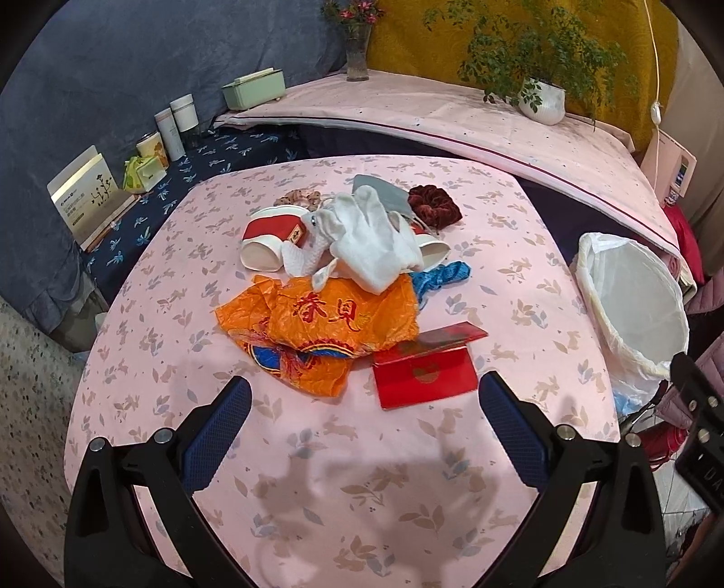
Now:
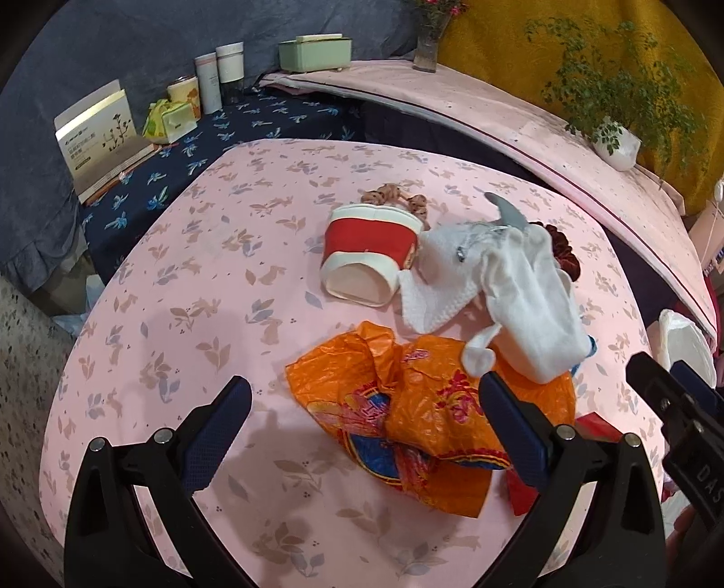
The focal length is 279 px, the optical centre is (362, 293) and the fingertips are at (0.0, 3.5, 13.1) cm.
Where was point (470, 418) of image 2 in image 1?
[315, 318]
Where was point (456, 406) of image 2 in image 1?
[305, 312]
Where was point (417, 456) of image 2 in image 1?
[296, 356]
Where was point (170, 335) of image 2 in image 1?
[157, 316]
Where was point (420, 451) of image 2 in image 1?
[296, 353]
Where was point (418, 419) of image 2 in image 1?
[281, 323]
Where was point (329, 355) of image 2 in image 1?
[239, 299]
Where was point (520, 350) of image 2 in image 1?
[353, 271]
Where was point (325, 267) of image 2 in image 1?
[239, 251]
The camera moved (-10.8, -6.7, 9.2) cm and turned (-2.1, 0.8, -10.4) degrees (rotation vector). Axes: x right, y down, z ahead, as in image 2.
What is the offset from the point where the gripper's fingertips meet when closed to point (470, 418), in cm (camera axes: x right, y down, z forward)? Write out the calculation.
Match in image 1: (315, 318)
Lens distortion: too large to triangulate
Depth by eye ~ 14.0 cm
Right of the camera ~ 6.2 cm
Down from the camera ~ 7.2 cm
Offset = (right, down, depth) - fingertips = (6.2, 7.2, 14.0) - (0.0, 3.5, 13.1) = (6.2, 3.7, 0.9) cm
Between the fingers? no
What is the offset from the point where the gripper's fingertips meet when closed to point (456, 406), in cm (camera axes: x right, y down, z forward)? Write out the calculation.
Match in image 1: (305, 312)
Lens distortion: noticeable, but triangulation still works here
Without the rotation = (305, 312) rotated by (2.1, -0.8, 10.4) degrees = (299, 291)
Parallax in x = 299 - 456 = -157 px
Pixels from centre = 299 - 362 = -63 px
Depth = (focal length * move right - pixels from centre * move ahead) / parallax = (279 * (-10.8) - (-63) * 9.2) / (-157) = (-3013.2 - (-579.6)) / (-157) = -2433.6 / (-157) = 15.5 cm
Right of the camera ~ 5.7 cm
Down from the camera ~ 6.9 cm
Offset = (right, down, depth) - fingertips = (5.7, 6.9, 15.5) - (0.0, 3.5, 13.1) = (5.7, 3.4, 2.4) cm
Between the fingers? no
